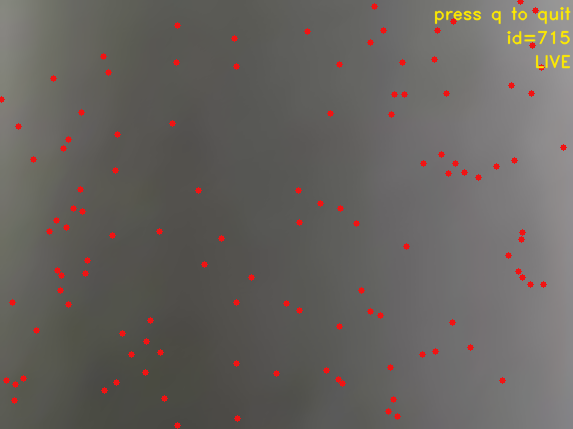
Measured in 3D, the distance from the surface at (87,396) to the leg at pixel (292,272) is 1.5 cm.
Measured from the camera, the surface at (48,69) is 6.2 cm away.
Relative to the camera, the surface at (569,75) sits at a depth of 6.1 cm.
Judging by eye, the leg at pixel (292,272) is 5.1 cm from the camera.
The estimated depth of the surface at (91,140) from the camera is 5.7 cm.
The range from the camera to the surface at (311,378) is 4.9 cm.
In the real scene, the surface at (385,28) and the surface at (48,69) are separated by 2.4 cm, point to point.
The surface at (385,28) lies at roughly 6.0 cm from the camera.
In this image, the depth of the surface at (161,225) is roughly 5.3 cm.
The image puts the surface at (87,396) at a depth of 5.1 cm.
